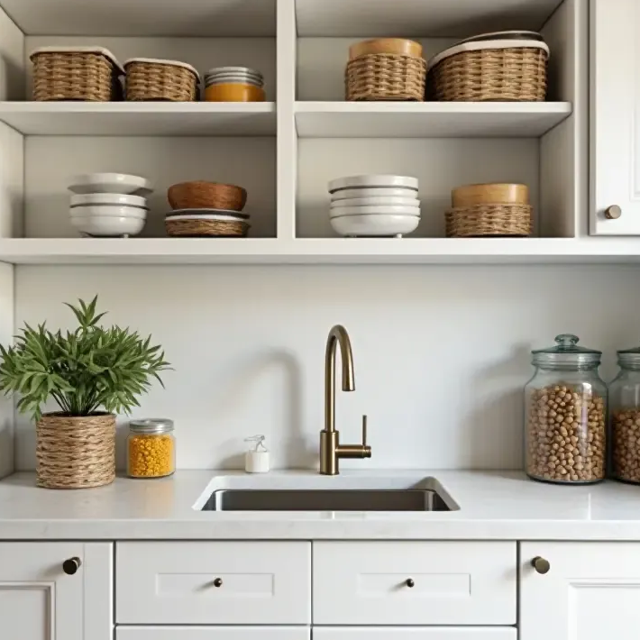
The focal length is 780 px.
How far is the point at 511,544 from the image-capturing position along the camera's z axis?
60.7 inches

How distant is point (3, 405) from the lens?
2.00m

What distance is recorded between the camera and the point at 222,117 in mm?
1900

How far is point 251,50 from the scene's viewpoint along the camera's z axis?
2156mm

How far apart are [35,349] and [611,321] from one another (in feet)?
4.92

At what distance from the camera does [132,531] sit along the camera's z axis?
151cm

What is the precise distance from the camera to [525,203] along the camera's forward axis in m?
1.90

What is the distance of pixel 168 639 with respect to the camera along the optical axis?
150 centimetres

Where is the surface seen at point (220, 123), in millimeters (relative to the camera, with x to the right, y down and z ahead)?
(-248, -487, 1952)

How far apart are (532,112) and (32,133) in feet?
4.26

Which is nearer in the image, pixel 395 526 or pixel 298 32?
pixel 395 526

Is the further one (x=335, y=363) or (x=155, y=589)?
(x=335, y=363)

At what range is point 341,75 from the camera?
7.09 ft

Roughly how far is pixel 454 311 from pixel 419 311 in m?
0.10

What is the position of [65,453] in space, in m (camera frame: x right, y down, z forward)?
(-0.60, 0.32, 1.82)

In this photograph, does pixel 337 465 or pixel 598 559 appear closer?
pixel 598 559

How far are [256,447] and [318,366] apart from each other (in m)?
0.28

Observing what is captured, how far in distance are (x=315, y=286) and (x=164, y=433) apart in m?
0.56

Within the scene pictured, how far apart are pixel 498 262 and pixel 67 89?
3.81 ft

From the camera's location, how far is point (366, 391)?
2128 mm

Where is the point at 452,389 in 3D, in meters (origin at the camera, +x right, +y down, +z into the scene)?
(0.36, 0.19, 2.14)
